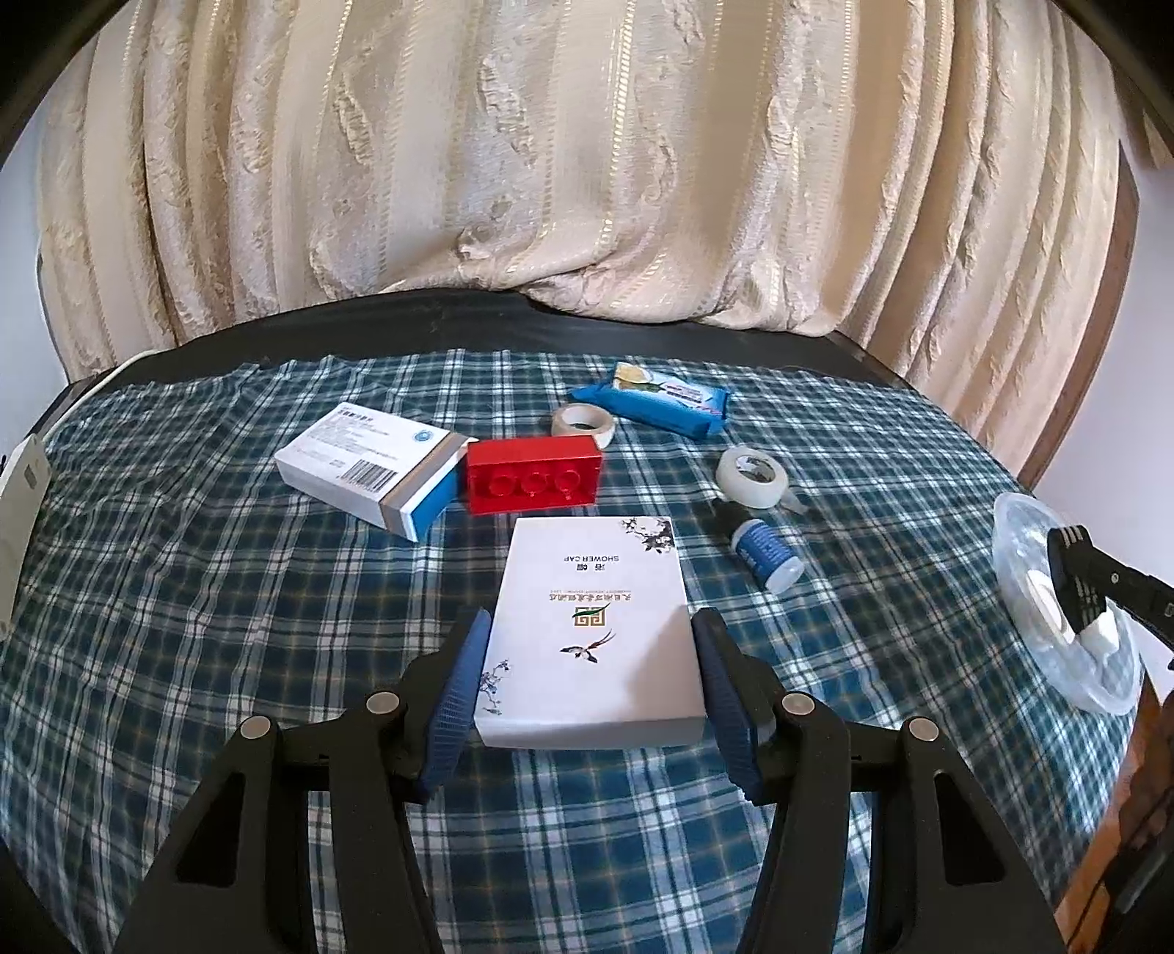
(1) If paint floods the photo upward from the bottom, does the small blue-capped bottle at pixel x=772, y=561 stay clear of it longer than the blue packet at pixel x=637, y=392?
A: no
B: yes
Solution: A
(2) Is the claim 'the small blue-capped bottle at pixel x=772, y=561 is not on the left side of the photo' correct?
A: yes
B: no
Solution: A
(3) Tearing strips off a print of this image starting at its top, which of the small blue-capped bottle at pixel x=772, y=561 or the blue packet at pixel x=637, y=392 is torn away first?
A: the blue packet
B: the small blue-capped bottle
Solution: A
